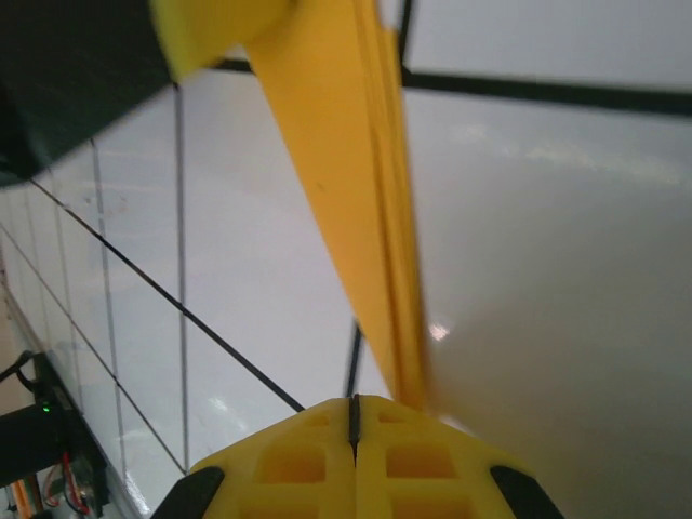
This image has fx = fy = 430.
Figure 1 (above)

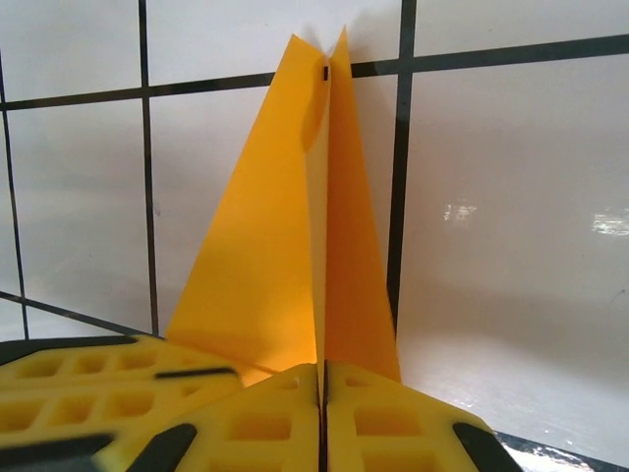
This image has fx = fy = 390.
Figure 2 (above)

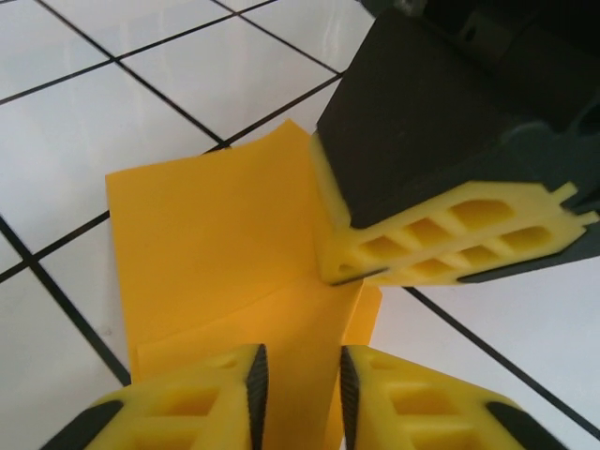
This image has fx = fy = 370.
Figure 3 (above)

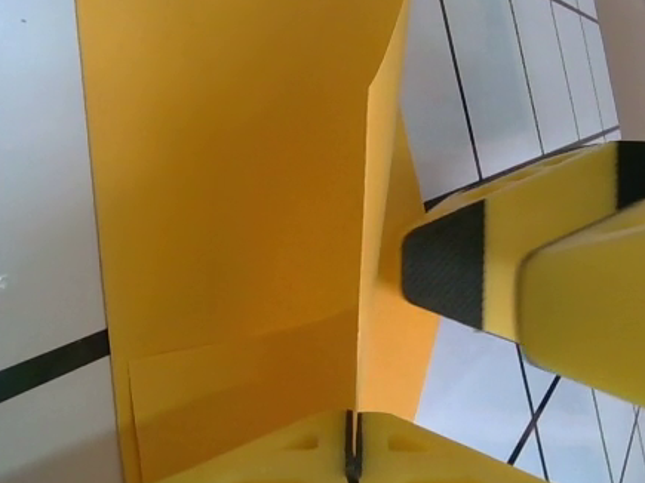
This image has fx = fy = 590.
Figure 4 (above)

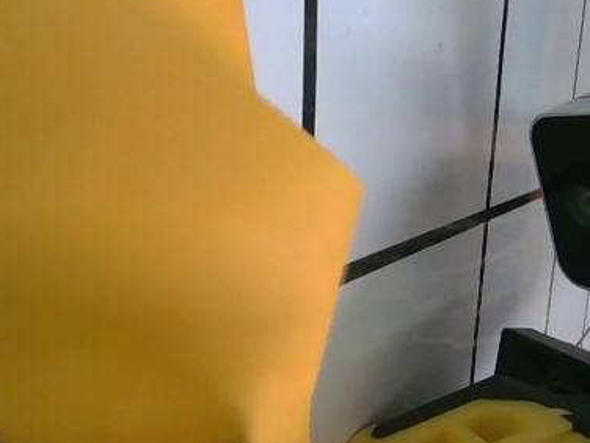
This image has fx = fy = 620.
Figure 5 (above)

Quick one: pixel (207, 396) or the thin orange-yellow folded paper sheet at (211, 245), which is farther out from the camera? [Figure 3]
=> Of the thin orange-yellow folded paper sheet at (211, 245) and pixel (207, 396), the more distant from the viewpoint is the thin orange-yellow folded paper sheet at (211, 245).
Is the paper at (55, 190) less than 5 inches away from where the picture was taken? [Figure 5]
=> Yes
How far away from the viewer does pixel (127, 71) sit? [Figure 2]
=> The z-distance from the camera to pixel (127, 71) is 5.9 inches.
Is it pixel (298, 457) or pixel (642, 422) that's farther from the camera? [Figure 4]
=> In terms of distance to the camera, between pixel (298, 457) and pixel (642, 422) the larger belongs to pixel (642, 422).
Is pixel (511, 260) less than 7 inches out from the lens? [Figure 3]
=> Yes
